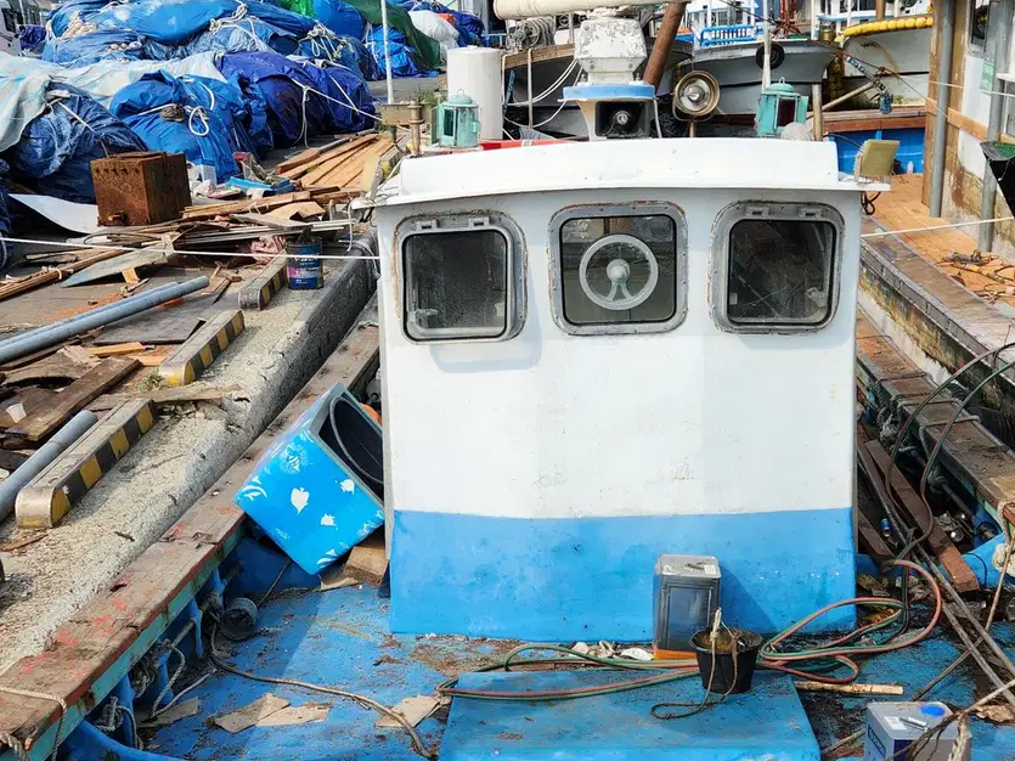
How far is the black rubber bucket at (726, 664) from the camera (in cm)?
450.0
